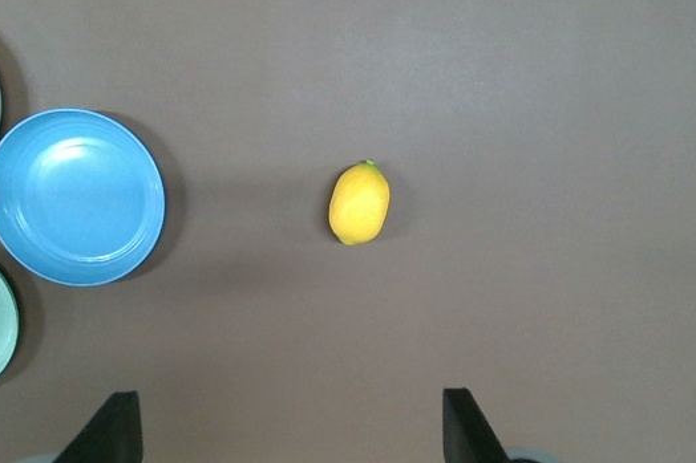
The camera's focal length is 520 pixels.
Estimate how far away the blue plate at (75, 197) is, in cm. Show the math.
True size ≈ 19.8 cm
Edges: (75, 109), (75, 285)
Apparent size = 285 - 109 = 176 px
Distance from the camera = focal length · true size / apparent size = 520 · 19.8 / 176 = 58.5 cm
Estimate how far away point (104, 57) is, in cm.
56.6
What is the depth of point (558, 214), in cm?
58.7
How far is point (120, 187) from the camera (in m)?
0.58
